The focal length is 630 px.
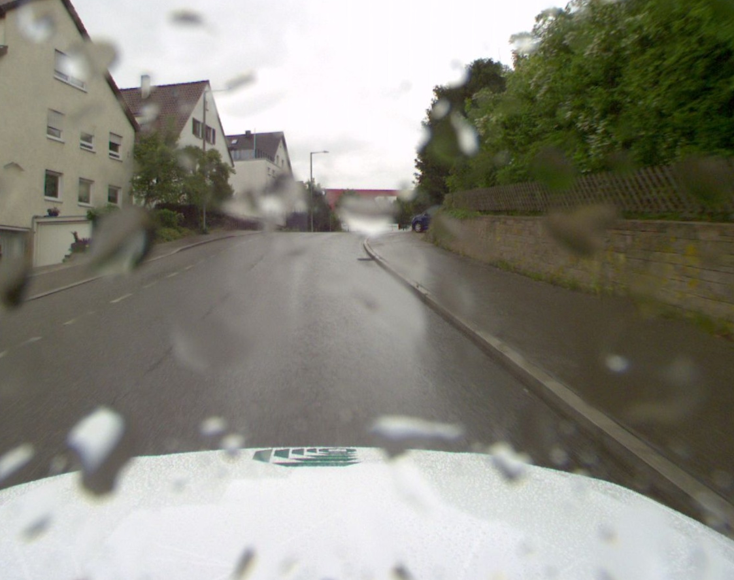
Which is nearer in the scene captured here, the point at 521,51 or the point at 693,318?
the point at 693,318

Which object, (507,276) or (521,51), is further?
(507,276)

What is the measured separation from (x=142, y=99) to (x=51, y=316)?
4133 centimetres

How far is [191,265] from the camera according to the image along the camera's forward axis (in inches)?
664

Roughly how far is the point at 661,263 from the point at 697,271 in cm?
74

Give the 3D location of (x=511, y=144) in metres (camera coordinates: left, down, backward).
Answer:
(-3.45, -3.56, -15.72)

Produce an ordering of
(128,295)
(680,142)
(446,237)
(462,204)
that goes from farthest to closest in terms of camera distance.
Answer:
(446,237), (462,204), (128,295), (680,142)

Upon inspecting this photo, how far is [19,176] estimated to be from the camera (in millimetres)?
23352

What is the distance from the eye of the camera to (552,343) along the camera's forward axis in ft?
22.6

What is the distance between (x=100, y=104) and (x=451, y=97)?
2043cm

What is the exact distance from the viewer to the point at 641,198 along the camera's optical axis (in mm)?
10537

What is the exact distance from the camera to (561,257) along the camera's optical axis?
38.0ft

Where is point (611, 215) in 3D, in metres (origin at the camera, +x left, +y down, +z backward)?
(-3.77, -1.21, -10.42)

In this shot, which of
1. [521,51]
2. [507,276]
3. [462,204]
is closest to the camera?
[521,51]

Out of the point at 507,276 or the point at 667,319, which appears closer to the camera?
the point at 667,319

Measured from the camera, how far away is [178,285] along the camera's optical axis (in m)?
12.8

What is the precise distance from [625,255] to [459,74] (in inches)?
1246

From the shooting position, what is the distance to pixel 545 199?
12.5 meters

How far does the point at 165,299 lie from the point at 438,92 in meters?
31.6

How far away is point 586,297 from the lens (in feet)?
32.8

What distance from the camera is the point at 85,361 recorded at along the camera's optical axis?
6.32 metres

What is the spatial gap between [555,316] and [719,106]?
3.54 metres

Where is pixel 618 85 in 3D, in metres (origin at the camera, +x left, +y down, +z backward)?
(-3.85, -3.16, -10.05)
